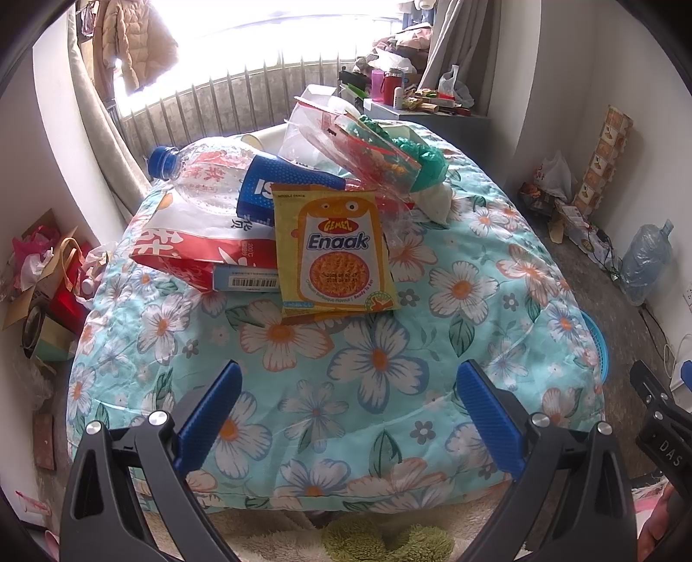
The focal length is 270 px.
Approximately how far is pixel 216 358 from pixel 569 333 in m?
0.332

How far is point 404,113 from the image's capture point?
2.911 feet

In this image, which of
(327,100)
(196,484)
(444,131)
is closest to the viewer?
(196,484)

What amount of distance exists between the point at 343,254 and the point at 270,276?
6.2cm

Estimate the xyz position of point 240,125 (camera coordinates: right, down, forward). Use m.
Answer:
(-0.892, -1.386, 1.790)

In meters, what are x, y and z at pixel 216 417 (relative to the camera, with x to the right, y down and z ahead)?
(-0.048, 0.047, 0.081)

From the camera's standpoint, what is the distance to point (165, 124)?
150.7cm

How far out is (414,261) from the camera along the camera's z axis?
0.246 m

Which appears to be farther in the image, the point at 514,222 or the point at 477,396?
the point at 514,222

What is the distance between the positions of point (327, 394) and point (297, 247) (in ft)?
0.354

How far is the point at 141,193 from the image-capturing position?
1.023m

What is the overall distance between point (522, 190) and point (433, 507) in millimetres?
1496

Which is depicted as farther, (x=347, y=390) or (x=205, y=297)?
(x=205, y=297)

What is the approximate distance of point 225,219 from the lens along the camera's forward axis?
0.212 metres

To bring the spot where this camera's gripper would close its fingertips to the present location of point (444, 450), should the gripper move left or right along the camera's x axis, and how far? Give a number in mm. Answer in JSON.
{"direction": "right", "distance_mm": 69}

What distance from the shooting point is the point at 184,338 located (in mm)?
198

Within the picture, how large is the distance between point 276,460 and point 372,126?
0.932ft

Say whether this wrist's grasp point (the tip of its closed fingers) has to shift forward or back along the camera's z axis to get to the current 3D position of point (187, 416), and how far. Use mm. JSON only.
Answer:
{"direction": "back", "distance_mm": 62}

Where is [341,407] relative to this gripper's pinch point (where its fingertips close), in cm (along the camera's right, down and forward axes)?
(-0.4, 4.5, 4.1)

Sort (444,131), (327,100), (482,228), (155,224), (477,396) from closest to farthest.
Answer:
(477,396) < (155,224) < (327,100) < (482,228) < (444,131)

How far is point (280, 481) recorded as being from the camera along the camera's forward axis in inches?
5.67

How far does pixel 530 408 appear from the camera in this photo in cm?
16.3

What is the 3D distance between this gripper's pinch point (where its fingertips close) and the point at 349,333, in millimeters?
73

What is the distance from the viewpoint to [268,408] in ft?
0.547

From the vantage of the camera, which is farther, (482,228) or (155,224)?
(482,228)

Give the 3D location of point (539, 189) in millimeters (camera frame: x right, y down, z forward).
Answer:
(1033, -546, 1075)

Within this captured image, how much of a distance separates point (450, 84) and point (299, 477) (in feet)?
4.886
